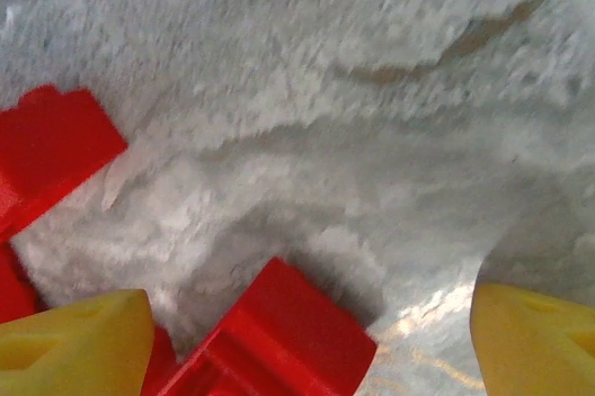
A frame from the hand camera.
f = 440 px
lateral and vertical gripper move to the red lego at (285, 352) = 6 mm left, 8 mm down.
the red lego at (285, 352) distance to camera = 93 mm.
